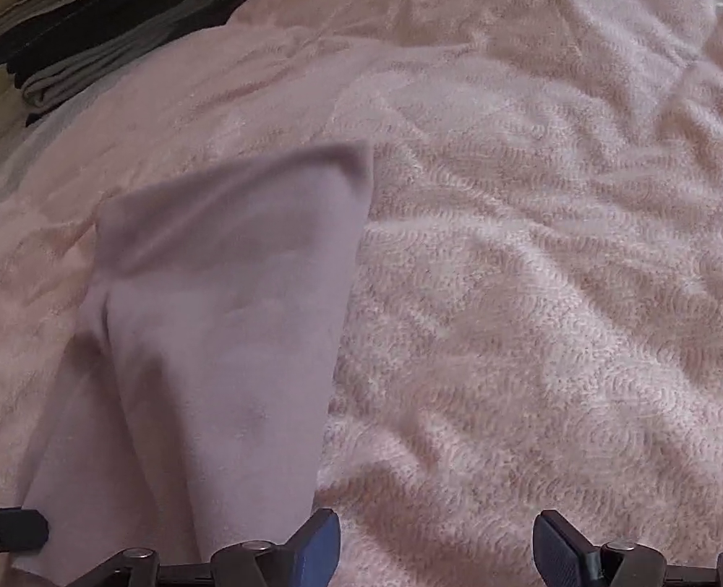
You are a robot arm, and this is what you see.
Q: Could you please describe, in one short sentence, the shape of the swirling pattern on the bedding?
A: The pattern is made of rounded, concentric swirls.
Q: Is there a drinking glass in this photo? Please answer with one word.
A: No
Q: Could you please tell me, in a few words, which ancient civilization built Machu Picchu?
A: The Inca civilization
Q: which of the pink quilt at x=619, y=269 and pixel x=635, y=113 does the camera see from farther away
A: pixel x=635, y=113
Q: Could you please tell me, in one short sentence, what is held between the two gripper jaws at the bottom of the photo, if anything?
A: There is nothing held between the two jaws.
